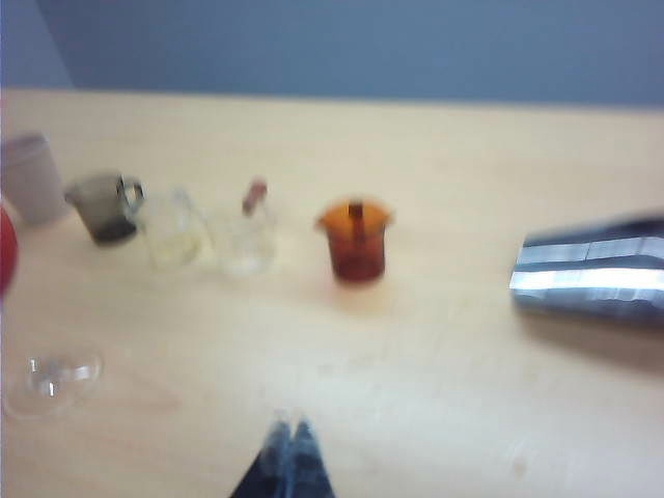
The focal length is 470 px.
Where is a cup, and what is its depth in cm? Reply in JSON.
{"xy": [31, 176], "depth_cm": 52.3}
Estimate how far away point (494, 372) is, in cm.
33.8
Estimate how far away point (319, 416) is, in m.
0.324
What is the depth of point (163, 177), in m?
0.634
